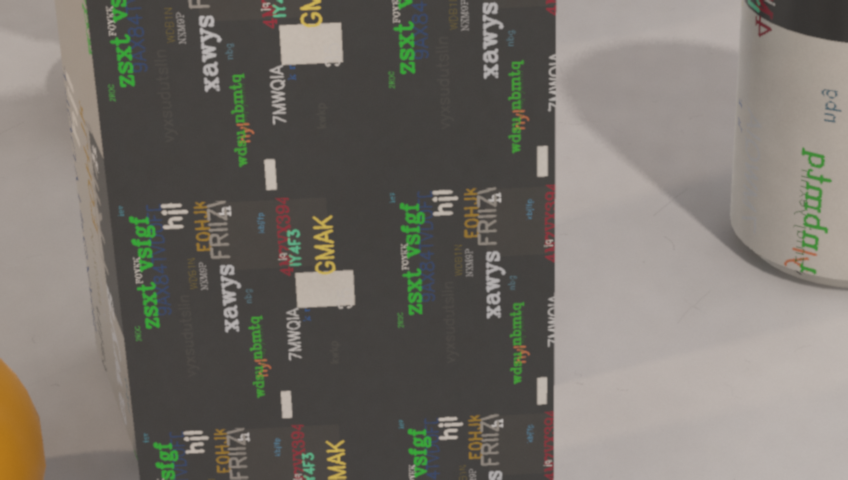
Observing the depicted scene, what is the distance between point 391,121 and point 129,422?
0.166m

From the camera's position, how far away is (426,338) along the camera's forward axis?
1.455ft

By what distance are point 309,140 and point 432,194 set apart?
29mm

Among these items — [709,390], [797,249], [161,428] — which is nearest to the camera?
[161,428]

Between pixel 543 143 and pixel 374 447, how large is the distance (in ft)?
0.275

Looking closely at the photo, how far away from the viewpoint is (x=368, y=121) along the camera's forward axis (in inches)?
16.45

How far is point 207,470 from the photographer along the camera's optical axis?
45.7cm

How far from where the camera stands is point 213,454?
1.492ft

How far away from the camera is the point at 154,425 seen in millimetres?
450

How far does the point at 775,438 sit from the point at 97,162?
0.197 m

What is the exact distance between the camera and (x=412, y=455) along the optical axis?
458 mm

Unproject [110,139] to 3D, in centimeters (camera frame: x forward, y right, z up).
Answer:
(41.6, -6.5, 2.1)

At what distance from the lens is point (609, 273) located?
63.0 centimetres

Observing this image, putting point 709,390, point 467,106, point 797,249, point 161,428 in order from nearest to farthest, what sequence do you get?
point 467,106 → point 161,428 → point 709,390 → point 797,249

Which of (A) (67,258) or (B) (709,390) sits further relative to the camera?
(A) (67,258)

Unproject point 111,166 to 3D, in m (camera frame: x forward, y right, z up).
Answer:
(0.419, -0.065, 0.015)

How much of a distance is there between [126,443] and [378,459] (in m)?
0.119

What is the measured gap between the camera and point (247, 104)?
414 mm

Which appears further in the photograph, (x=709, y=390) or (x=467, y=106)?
(x=709, y=390)

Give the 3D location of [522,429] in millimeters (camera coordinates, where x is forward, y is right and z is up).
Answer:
(456, 22, -43)

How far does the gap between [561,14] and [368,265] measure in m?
0.406

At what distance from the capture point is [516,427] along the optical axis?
45.6cm
